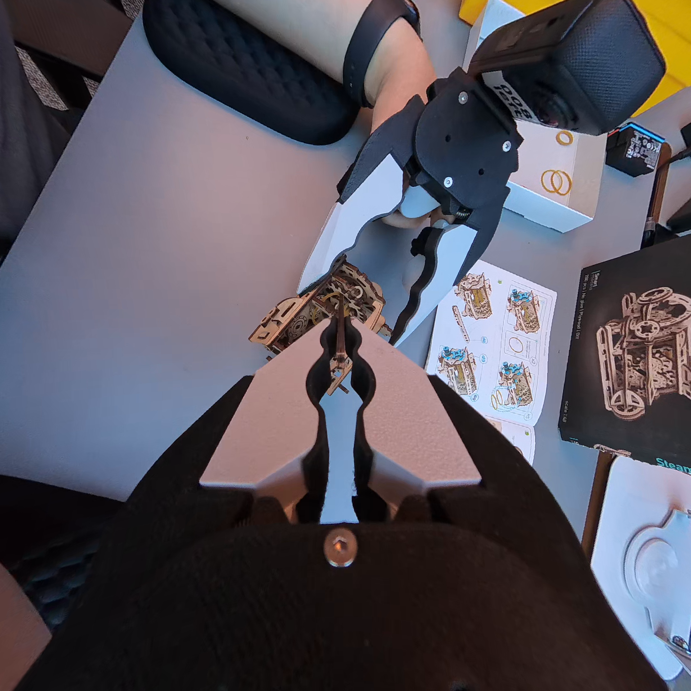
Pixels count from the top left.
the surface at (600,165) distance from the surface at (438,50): 215 mm
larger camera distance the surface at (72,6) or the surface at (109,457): the surface at (72,6)
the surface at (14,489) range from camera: 194 mm
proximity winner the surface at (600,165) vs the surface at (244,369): the surface at (244,369)
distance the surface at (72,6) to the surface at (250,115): 285 mm
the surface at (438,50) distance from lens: 312 mm
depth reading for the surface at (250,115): 256 mm
